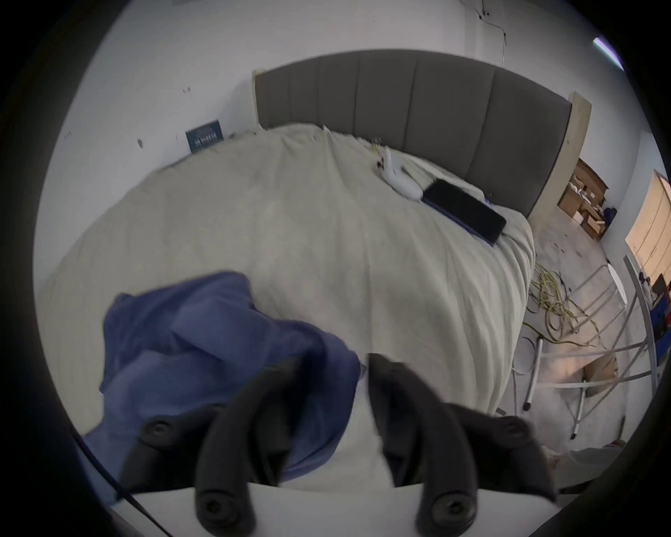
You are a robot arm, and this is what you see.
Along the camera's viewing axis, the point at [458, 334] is 6.8 inches out.
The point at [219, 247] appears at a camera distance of 9.5 inches.
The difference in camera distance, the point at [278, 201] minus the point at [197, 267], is 3.2 inches.
